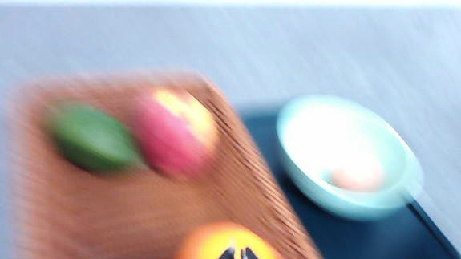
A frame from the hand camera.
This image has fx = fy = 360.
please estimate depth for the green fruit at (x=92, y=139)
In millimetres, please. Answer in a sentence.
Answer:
Seen from the camera, the green fruit at (x=92, y=139) lies at a depth of 321 millimetres.
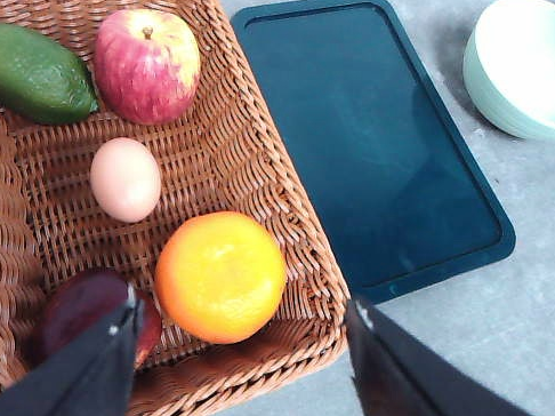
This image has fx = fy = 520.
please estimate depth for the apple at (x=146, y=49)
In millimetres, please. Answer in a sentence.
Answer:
Seen from the camera, the apple at (x=146, y=49) lies at a depth of 324 millimetres.
